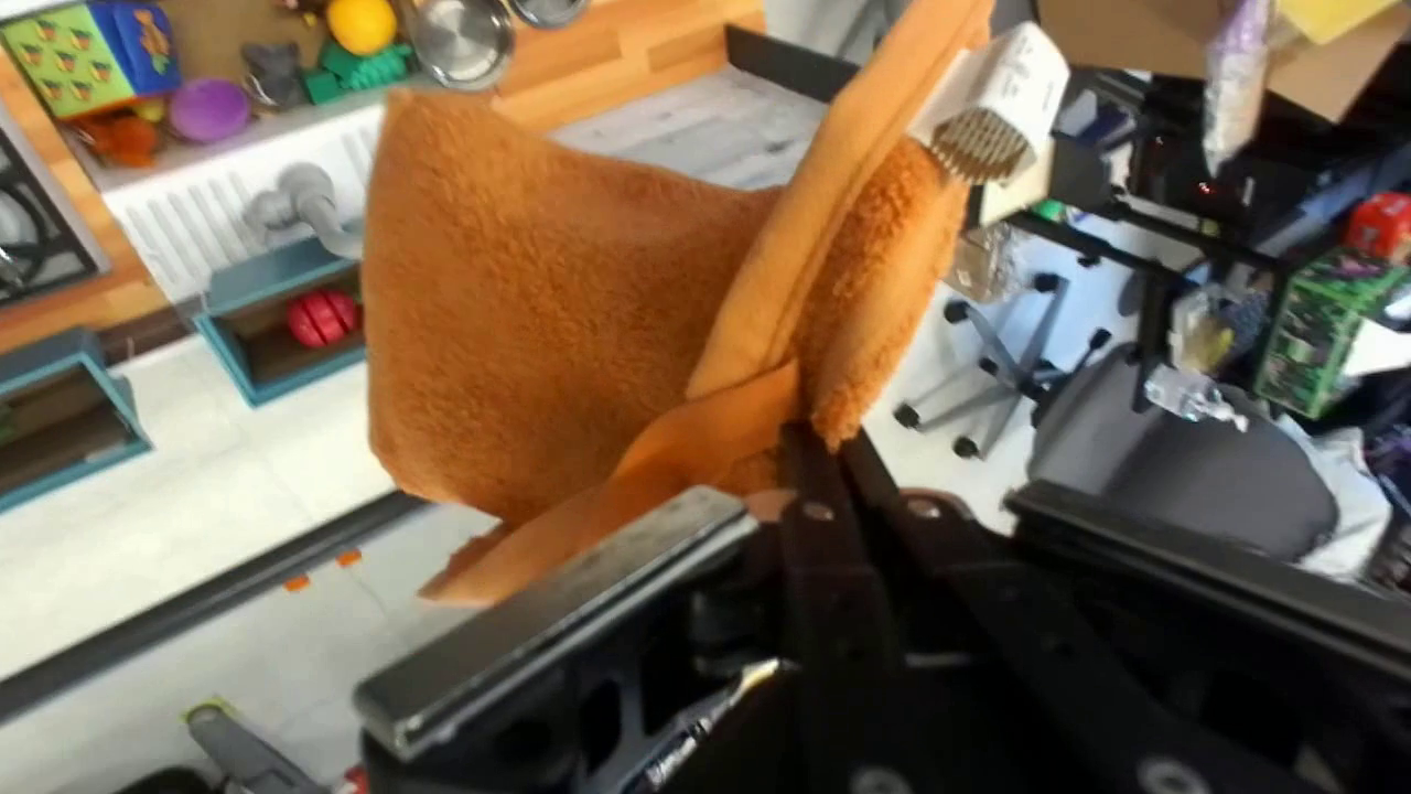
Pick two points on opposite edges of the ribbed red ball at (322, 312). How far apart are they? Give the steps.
Actual size ~ 4.6 cm
Opposite edges: (315, 291), (332, 343)
Size in pixels = sqrt((332 - 315)**2 + (343 - 291)**2) = 55 px
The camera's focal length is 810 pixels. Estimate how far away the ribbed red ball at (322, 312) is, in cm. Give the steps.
Distance = focal length * actual size / size in pixels = 810 * 4.6 / 55 = 67.7 cm
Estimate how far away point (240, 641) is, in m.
1.624
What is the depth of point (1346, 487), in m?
2.099
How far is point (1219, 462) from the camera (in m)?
2.084
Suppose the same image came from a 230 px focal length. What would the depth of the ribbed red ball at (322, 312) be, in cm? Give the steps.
Distance = focal length * actual size / size in pixels = 230 * 4.6 / 55 = 19.2 cm
